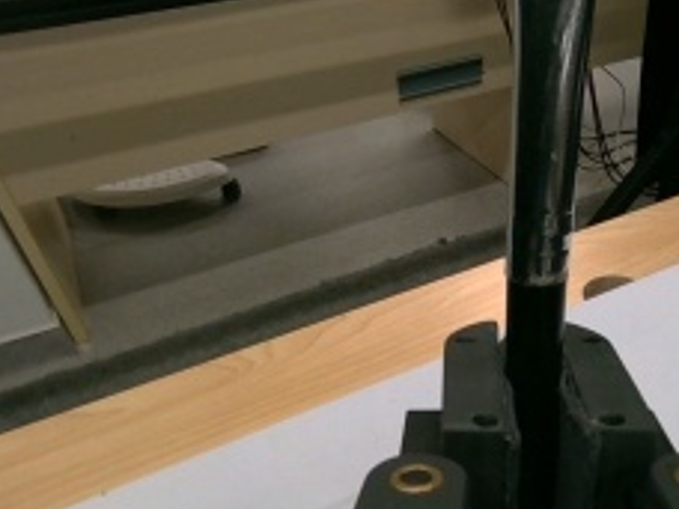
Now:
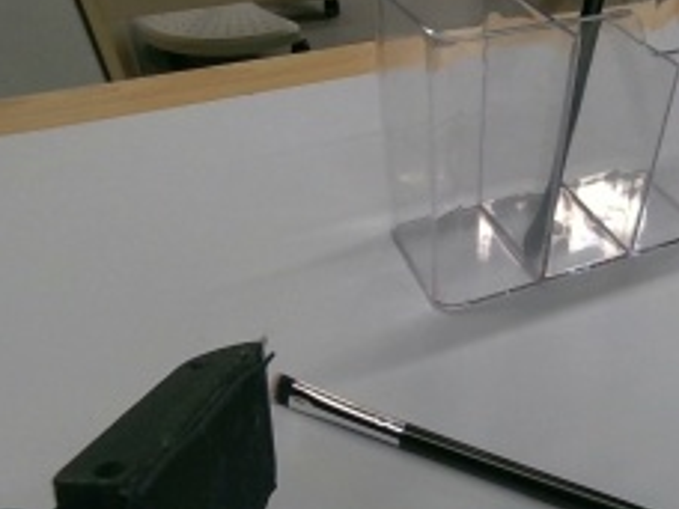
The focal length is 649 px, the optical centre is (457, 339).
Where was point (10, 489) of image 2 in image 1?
out of view
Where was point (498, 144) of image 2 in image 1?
out of view
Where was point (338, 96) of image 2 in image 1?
[202, 482]
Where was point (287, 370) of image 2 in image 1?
out of view
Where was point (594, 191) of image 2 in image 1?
out of view
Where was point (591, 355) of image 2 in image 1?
out of view
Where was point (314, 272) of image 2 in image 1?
out of view
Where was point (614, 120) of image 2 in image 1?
out of view
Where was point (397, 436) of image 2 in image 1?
out of view
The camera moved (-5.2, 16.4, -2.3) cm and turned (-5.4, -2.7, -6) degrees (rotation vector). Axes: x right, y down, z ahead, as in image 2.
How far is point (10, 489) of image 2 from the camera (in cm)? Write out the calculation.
Match in image 1: out of view, so can't triangulate
Depth by eye ≈ 18.8 cm
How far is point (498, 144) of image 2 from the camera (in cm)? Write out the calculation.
Match in image 1: out of view, so can't triangulate
Depth by eye ≈ 20.0 cm
